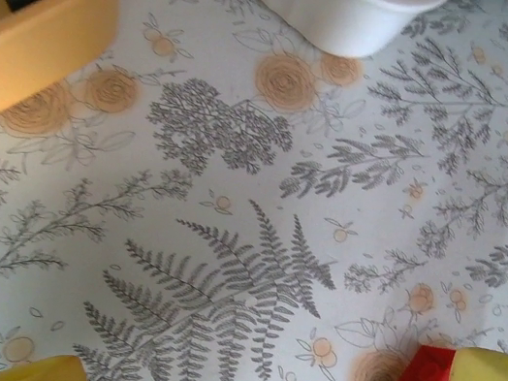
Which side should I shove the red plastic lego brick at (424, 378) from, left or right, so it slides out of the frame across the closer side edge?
Left
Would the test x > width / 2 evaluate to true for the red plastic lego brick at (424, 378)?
Yes
